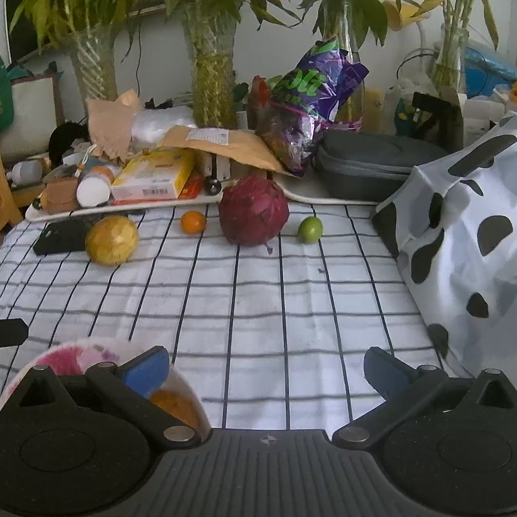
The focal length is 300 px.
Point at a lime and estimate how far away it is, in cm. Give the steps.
Position in the image: (310, 230)
Edge pixels: (298, 229), (322, 229)
Apparent size = 322 − 298 = 24 px
Actual size ≈ 2.7 cm
Depth = focal length × actual size ÷ apparent size = 300 × 2.7 ÷ 24 = 33.8 cm
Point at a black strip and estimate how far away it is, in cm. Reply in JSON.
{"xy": [228, 361], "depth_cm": 23.2}
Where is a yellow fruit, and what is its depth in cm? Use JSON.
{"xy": [113, 239], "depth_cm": 28.5}
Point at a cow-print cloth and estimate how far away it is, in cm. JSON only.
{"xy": [486, 228], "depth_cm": 23.7}
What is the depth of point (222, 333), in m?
0.251
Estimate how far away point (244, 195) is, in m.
0.290
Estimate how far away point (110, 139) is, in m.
0.387
